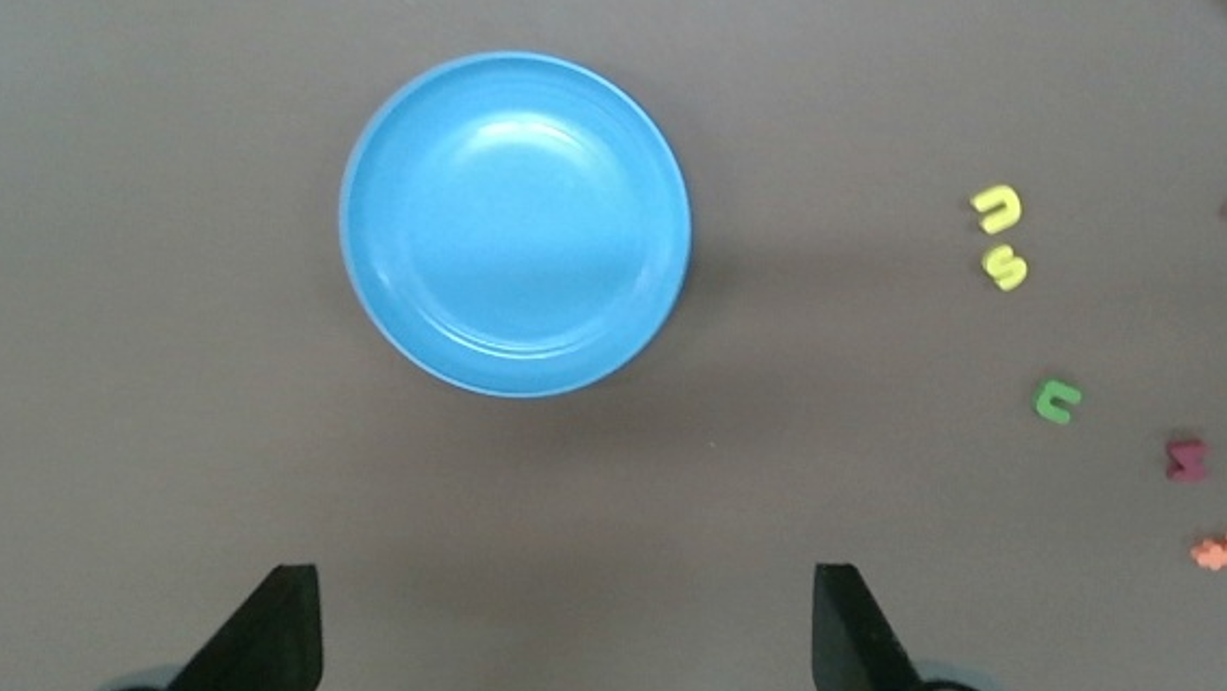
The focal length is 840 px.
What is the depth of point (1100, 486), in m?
0.523
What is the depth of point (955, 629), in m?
0.544
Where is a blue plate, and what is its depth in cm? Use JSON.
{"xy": [515, 225], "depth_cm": 49.3}
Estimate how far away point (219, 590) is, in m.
0.550
